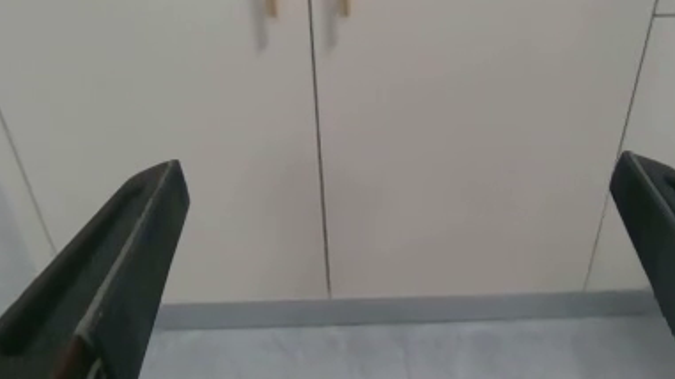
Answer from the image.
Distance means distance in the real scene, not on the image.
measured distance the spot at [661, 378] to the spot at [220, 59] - 80 centimetres
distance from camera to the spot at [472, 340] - 95 centimetres
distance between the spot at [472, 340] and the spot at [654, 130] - 43 centimetres
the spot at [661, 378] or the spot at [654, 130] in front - the spot at [654, 130]
